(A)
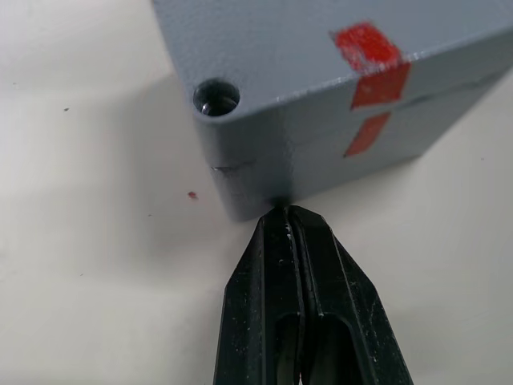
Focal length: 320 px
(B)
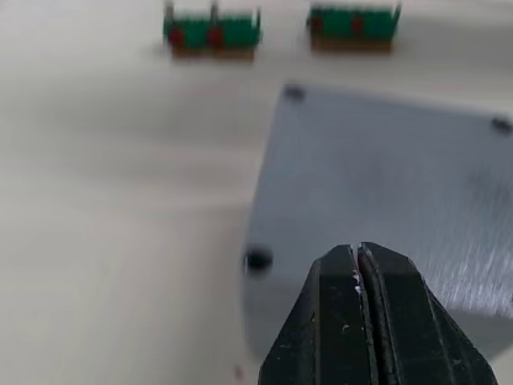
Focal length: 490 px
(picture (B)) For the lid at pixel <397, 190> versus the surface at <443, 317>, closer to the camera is the surface at <443, 317>.
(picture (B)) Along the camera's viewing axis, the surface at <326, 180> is 13.5 cm out.
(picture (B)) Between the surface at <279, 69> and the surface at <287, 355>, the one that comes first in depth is the surface at <287, 355>.
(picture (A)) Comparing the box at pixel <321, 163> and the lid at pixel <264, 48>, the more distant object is the box.
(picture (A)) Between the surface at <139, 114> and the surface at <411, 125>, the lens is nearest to the surface at <411, 125>.
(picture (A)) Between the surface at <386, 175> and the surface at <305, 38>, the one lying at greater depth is the surface at <386, 175>.
